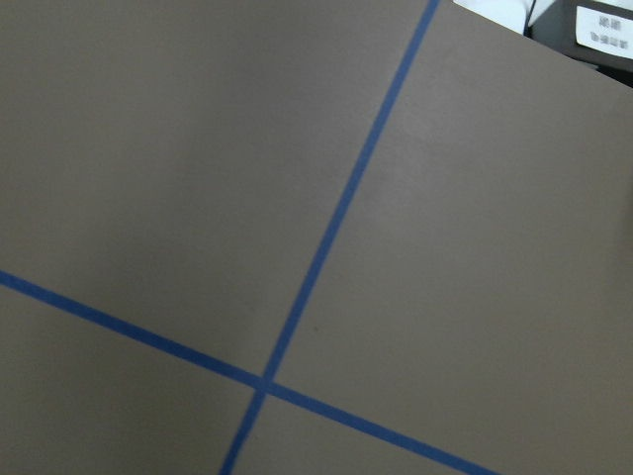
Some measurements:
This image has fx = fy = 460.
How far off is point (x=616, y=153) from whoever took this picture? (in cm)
45 cm.
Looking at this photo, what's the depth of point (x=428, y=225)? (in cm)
41 cm.
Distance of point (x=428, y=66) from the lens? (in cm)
44 cm.
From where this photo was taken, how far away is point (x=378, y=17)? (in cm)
44 cm.
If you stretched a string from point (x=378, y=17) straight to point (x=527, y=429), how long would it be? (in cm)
40 cm.
